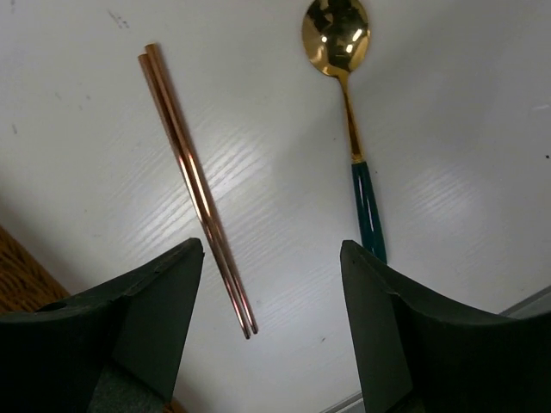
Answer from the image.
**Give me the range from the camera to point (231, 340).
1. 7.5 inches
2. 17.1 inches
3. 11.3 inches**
3.

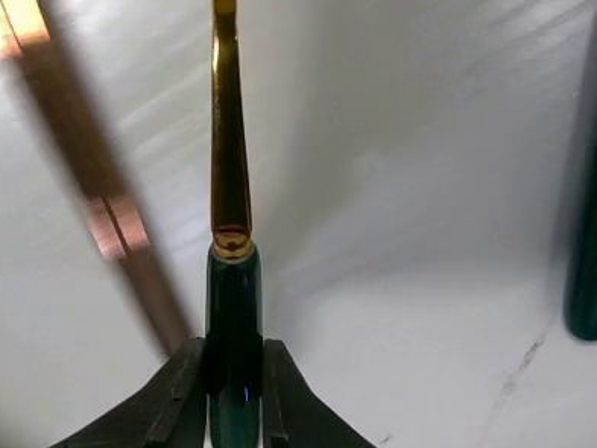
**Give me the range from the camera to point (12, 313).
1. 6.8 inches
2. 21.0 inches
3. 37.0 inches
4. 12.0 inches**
1.

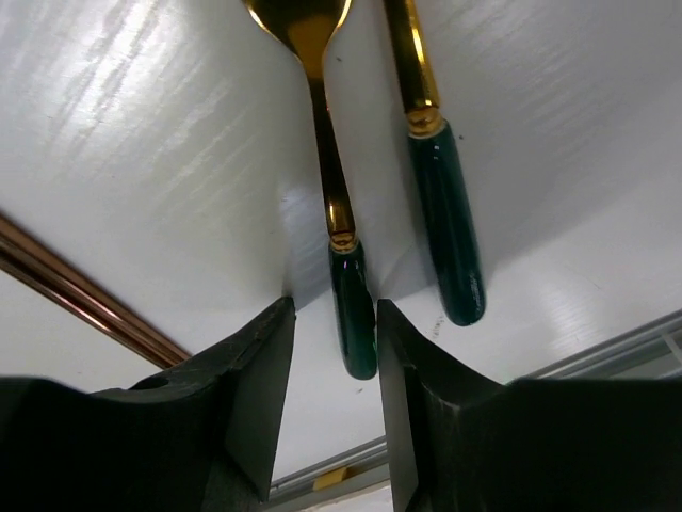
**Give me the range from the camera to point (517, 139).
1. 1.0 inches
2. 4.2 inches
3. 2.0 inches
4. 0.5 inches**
2.

